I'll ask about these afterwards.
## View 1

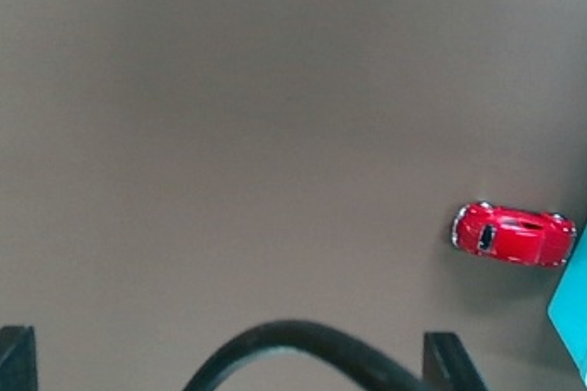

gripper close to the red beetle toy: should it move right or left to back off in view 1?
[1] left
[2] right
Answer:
[1]
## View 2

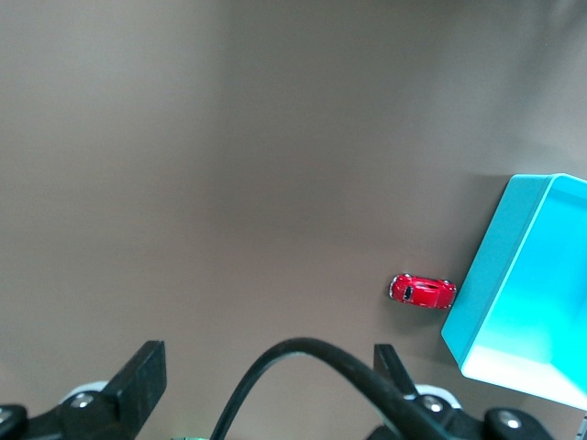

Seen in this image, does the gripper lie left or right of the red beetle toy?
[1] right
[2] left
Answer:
[2]
